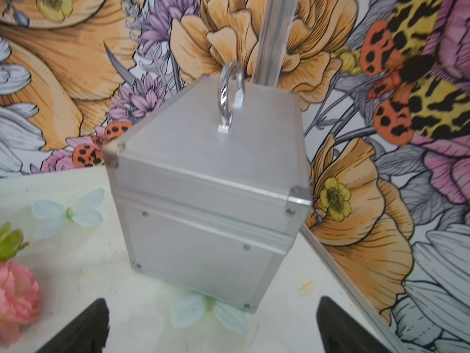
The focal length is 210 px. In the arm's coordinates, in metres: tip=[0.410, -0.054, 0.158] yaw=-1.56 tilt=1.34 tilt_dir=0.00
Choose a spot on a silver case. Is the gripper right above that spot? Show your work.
Silver case: at (212, 197)
Where the gripper would land: below the image
Offset right in the image ≈ -0.001 m
Offset up in the image ≈ 0.073 m
Image right, in the arm's axes = (cos(yaw), sin(yaw)) = (cos(-1.56), sin(-1.56)) = (0.011, -1.000)
Image up, in the arm's axes = (-sin(yaw), cos(yaw)) = (1.000, 0.011)
Move = offset right · image right + offset up · image up = -0.001 · (0.011, -1.000) + 0.073 · (1.000, 0.011) = (0.073, 0.002) m
New position = tip + move = (0.410, -0.054) + (0.073, 0.002) = (0.483, -0.052) m
Distance to move = √(0.073² + 0.002²) = 0.073 m
Lined up (within 0.02 m)? 0.073 ≥ 0.02, so no
